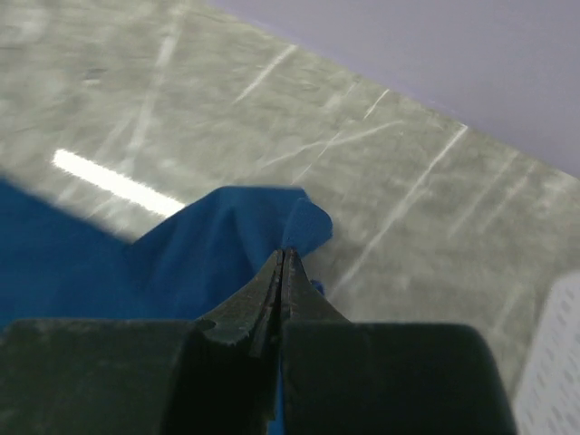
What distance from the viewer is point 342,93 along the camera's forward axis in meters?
0.277

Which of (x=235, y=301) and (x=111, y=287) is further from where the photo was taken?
(x=111, y=287)

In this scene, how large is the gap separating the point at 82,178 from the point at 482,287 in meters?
0.310

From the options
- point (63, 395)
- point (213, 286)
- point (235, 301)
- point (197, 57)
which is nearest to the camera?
point (63, 395)

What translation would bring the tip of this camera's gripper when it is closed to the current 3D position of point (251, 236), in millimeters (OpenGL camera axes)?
(-27, 4, -105)

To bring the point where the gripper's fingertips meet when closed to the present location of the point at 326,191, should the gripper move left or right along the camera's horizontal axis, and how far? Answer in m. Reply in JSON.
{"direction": "right", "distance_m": 0.027}

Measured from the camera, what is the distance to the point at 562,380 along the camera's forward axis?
0.268 metres

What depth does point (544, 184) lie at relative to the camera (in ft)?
0.923

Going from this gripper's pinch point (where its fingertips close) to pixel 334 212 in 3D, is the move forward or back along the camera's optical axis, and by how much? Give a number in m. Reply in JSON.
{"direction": "forward", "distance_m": 0.119}

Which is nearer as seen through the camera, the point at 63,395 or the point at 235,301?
the point at 63,395

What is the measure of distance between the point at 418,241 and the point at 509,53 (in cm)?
17.5

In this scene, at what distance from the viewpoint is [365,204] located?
271 mm

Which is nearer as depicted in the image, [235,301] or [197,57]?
[235,301]

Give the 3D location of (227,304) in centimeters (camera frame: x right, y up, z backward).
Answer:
(-1.8, -2.2, -8.9)

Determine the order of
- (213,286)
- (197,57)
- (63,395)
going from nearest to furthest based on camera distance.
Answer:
1. (63,395)
2. (213,286)
3. (197,57)

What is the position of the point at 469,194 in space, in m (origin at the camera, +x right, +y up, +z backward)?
(0.135, 0.017, -0.277)

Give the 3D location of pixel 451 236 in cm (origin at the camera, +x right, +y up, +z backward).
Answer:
(11.9, -1.6, -27.3)

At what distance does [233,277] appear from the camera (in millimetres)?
252

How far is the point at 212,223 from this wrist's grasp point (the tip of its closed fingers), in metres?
0.123

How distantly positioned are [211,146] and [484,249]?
22.3 cm

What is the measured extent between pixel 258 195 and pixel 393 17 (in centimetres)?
18.1

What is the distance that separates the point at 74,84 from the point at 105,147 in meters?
0.054

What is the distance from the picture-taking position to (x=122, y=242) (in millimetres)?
256

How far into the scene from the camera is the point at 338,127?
27.5cm

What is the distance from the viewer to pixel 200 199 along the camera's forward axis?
25.9cm

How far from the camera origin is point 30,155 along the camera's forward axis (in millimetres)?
258

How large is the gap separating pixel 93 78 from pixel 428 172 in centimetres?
26.5
